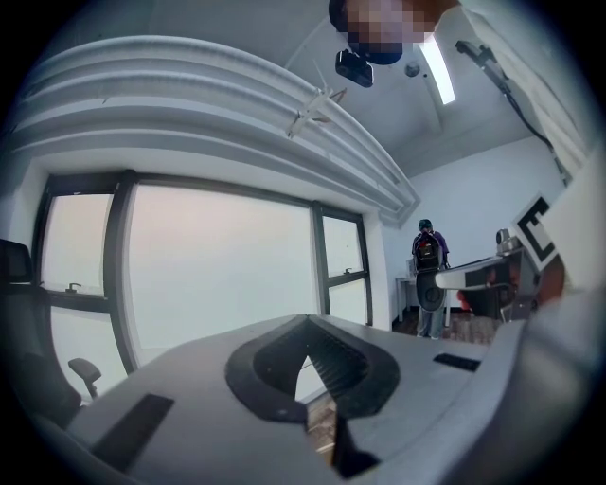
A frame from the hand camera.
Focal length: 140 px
(1) Please tell me the depth of the spot at pixel (x=181, y=183) as seen from the camera. Report lengths in centimetres. A rough figure will do. Just the number.
Solution: 85
(2) How far is the spot at pixel (x=328, y=205) located from the spot at pixel (x=260, y=287)? Report lengths in centimetres. A rough figure will do. Just the number.
Solution: 125
(3) How much further from the camera does the spot at pixel (x=328, y=205) appear to be than the spot at pixel (x=269, y=147)? Report lengths in centimetres. A rough figure will do. Just the number.
Solution: 75
(4) Taking the spot at pixel (x=204, y=240) as the closer one, how much farther is the spot at pixel (x=404, y=127)? Report lengths in centimetres. A rough figure will do. Just the number.
Solution: 98
(5) In this image, is the spot at pixel (x=245, y=174) over 40 centimeters away from the camera?
Solution: yes
(6) Taking 200 centimeters as the threshold, is the spot at pixel (x=260, y=287) beyond it from the camera?
Solution: no
(7) I'm wondering how far the spot at pixel (x=404, y=127) is from the spot at pixel (x=181, y=183). Report lengths in centimetres. A rough figure will do. Just the number.
Solution: 351
